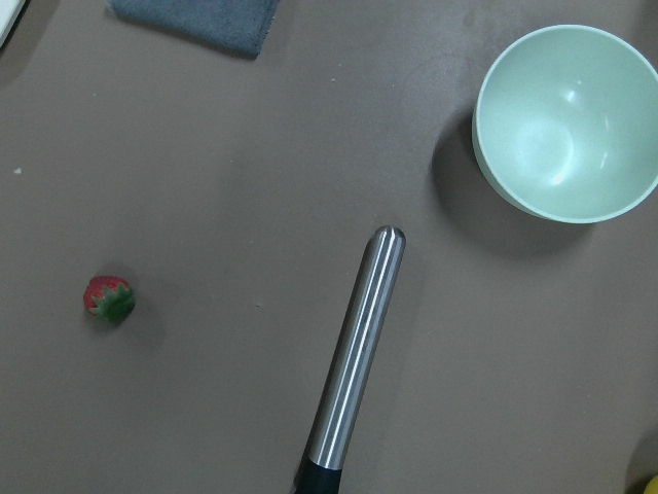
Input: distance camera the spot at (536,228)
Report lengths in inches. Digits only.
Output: 14.2
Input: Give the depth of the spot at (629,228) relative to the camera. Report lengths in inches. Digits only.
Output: 14.4
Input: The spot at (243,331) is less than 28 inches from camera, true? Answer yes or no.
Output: yes
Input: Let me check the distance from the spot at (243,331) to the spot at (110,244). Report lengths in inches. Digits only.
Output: 4.6
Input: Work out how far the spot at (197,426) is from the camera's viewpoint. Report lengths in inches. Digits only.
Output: 13.5
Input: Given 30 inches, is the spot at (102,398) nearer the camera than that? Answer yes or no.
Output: yes
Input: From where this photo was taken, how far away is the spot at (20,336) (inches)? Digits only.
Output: 13.5
